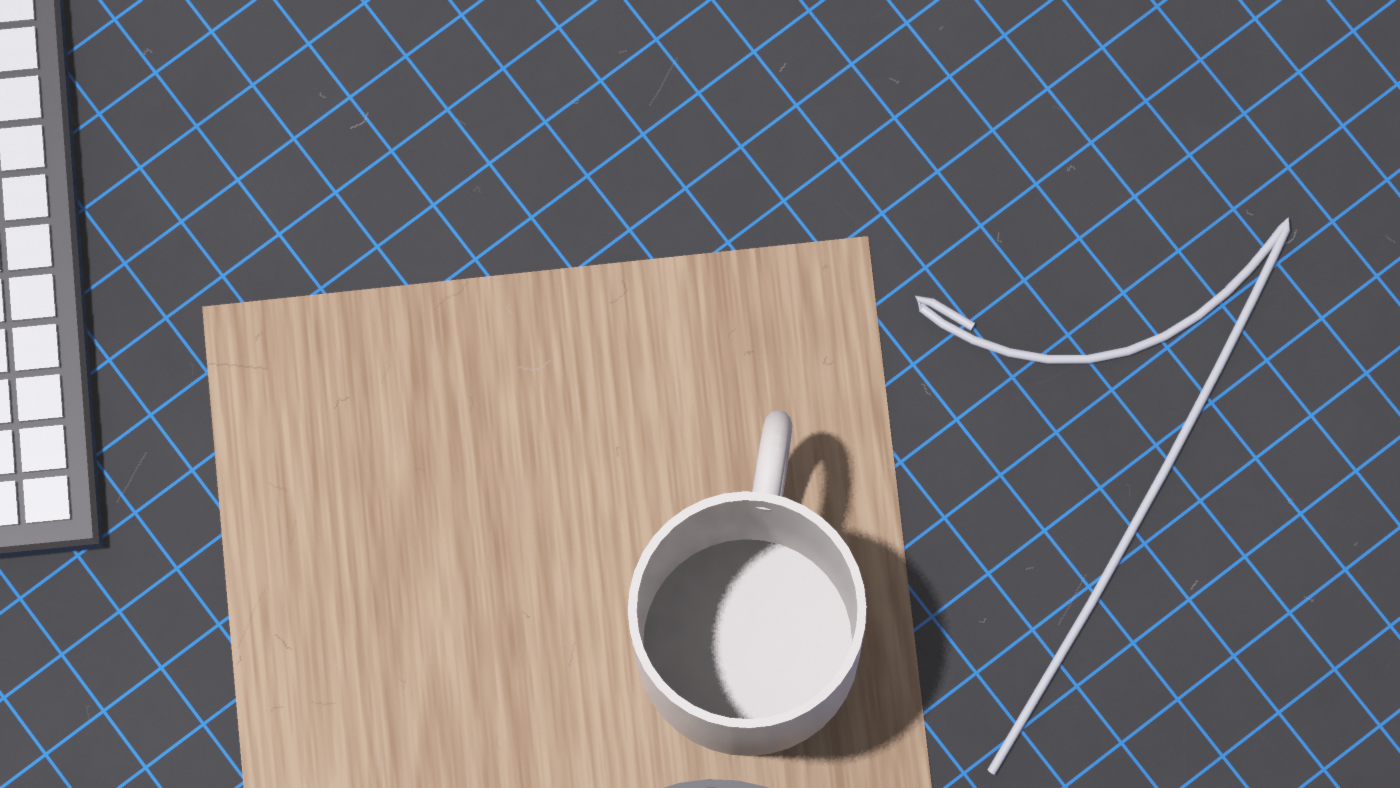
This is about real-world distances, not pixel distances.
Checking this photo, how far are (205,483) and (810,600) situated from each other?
0.748 feet

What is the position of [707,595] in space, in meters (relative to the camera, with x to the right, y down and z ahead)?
(0.003, 0.074, 1.596)

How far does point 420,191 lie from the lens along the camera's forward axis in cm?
163.0

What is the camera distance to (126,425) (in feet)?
5.299

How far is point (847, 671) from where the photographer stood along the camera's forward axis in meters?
1.500

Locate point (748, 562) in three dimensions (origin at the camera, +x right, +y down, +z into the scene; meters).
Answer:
(0.018, 0.062, 1.598)

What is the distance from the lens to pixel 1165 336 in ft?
5.293

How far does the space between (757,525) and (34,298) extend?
0.925ft

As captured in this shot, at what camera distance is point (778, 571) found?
159.7 centimetres

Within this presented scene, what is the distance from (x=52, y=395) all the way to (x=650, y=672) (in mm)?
261

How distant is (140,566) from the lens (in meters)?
1.605

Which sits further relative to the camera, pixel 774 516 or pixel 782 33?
pixel 782 33

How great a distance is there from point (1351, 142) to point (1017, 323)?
0.471 feet

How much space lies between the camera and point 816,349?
1616mm

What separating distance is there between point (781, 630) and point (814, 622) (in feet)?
0.041

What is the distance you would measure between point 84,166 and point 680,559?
27.1 cm

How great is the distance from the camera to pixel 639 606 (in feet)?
5.019

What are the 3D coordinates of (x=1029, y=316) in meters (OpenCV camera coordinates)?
(0.123, -0.029, 1.619)

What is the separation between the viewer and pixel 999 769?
5.209ft
